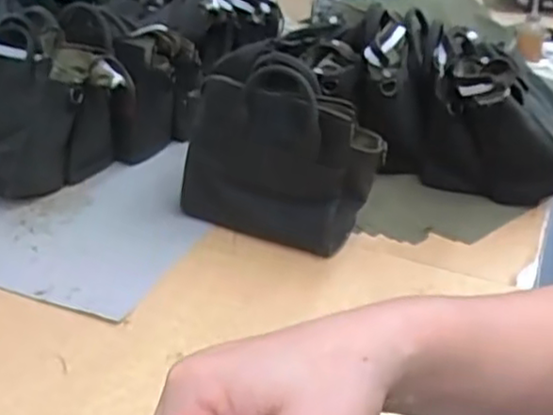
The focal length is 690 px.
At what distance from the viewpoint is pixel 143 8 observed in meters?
1.362

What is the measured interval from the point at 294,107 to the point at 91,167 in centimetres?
38.6

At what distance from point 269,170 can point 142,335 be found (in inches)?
11.15

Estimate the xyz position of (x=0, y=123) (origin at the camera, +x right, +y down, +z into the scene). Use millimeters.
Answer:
(-396, -121, 979)

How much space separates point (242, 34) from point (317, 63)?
337mm

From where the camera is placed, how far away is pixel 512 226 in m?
1.021

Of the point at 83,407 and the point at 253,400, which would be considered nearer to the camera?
the point at 253,400

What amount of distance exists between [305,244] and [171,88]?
0.335m

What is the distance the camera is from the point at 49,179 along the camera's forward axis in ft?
3.313

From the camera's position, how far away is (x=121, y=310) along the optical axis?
818 millimetres

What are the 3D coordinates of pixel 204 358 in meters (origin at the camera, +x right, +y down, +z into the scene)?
(-0.026, 0.055, 0.253)

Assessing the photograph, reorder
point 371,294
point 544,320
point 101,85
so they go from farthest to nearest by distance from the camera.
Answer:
1. point 101,85
2. point 371,294
3. point 544,320

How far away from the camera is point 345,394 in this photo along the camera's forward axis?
9.66 inches

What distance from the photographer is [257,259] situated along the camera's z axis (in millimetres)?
924

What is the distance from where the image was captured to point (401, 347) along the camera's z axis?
0.883 feet

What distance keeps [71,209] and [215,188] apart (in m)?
0.216

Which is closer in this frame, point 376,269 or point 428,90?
point 376,269

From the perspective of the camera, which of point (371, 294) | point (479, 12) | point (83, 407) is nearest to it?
point (83, 407)

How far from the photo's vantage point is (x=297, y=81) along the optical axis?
0.898 metres

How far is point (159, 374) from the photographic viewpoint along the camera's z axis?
73.8cm

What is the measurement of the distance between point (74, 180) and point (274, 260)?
361 millimetres

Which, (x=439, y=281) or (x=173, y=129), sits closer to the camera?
(x=439, y=281)

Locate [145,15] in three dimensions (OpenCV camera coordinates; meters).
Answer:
(-0.253, -0.371, 1.333)
